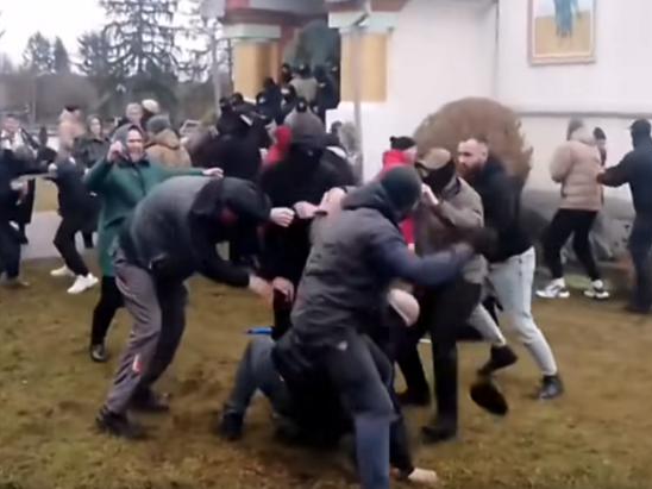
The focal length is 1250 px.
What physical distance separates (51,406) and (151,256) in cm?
163

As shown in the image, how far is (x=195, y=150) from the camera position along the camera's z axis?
1324cm

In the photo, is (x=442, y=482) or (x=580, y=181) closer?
(x=442, y=482)

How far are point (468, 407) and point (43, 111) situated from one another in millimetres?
48522

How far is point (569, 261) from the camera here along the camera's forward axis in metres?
13.7

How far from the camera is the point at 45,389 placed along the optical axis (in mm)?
8551

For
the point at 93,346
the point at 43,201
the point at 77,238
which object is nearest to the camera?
the point at 93,346

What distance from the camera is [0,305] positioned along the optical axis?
1173 centimetres

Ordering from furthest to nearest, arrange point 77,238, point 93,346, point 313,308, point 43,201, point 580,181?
point 43,201 → point 77,238 → point 580,181 → point 93,346 → point 313,308

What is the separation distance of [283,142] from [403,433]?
8.61ft

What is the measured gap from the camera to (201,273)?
690cm

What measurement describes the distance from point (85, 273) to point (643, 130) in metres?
5.66

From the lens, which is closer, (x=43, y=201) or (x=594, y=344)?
(x=594, y=344)

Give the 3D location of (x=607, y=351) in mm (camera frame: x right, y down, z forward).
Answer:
(2275, 866, 10126)

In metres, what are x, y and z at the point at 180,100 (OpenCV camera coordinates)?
(-5.05, -4.99, 43.23)

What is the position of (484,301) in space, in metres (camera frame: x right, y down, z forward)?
(1.05, 0.38, 8.26)

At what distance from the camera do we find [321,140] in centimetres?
792

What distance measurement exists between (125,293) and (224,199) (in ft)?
3.32

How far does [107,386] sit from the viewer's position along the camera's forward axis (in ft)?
28.3

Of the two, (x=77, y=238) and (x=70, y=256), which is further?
(x=77, y=238)

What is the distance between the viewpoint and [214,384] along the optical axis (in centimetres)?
874

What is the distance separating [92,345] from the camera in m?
9.41

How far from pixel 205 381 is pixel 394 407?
8.86 feet
